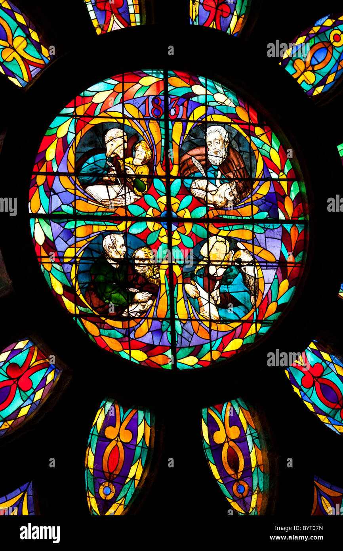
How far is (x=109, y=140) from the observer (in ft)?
34.7

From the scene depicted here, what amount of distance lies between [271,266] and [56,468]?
2909mm

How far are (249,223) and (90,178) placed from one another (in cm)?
164

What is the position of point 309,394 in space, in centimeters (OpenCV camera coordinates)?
(137, 117, 1045)

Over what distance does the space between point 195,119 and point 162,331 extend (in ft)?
7.31

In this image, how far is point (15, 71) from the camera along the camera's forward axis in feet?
34.3

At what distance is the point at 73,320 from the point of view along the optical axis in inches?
394

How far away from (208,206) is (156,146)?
31.7 inches

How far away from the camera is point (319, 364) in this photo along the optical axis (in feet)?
34.7

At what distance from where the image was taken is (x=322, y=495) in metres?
10.1

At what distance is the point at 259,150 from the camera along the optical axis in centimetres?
1086

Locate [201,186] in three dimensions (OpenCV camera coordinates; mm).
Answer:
(305, -894, 10648)

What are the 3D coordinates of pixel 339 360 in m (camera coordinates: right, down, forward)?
(1.69, 0.86, 10.62)

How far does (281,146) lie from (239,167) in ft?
1.70

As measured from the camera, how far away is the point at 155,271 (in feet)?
34.1

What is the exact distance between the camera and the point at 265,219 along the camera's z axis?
10656 millimetres

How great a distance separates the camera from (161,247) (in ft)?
34.2

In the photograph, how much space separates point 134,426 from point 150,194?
230cm
